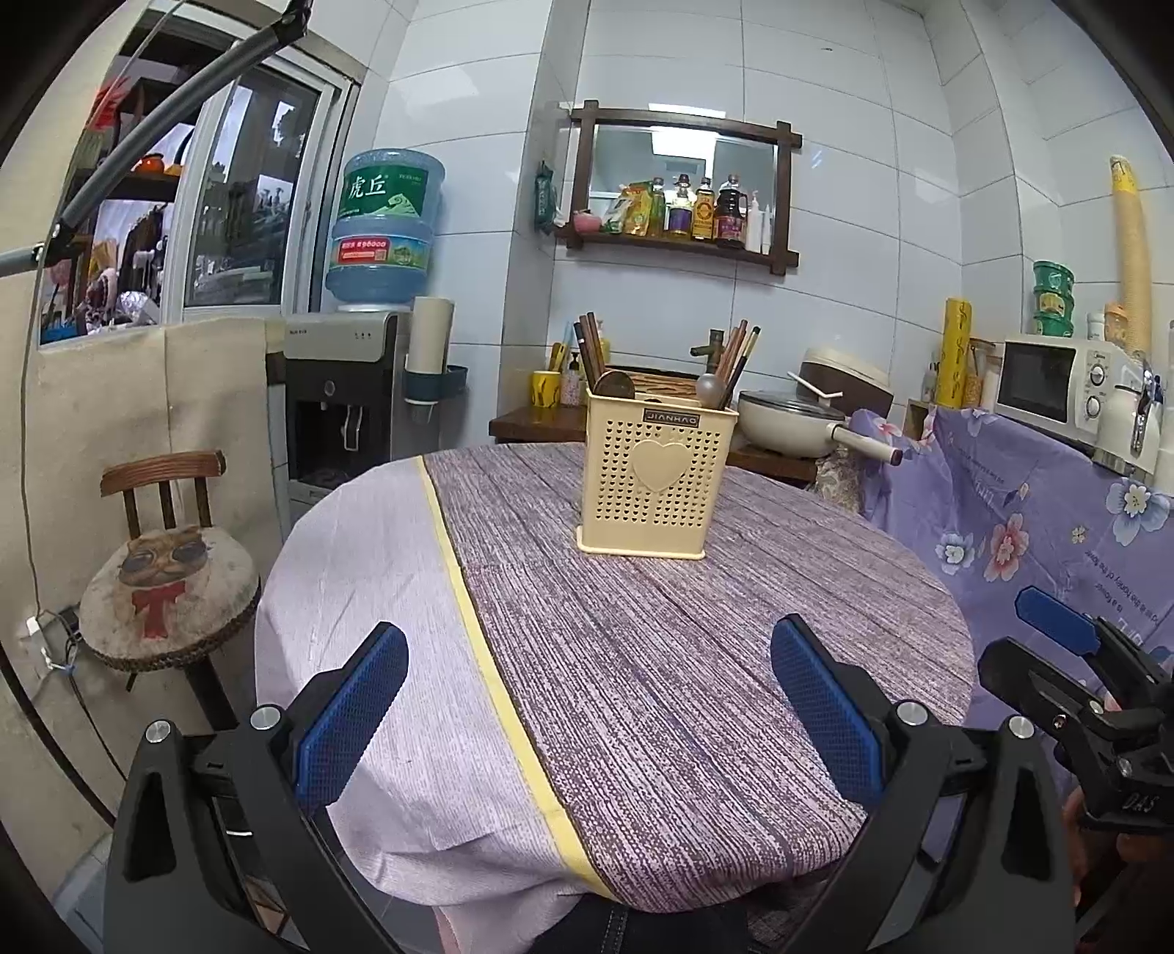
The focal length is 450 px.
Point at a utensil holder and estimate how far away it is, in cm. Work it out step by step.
Pixel: (654, 461)
Edges: (650, 555), (663, 395)
Size in pixels = sqrt((663 - 650)^2 + (555 - 395)^2) = 161 px
Physical size ≈ 15.9 cm
Distance = focal length * physical size / size in pixels = 450 * 15.9 / 161 = 44.4 cm
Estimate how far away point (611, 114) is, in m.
1.103
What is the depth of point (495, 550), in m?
0.425
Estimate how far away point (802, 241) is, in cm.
117.8
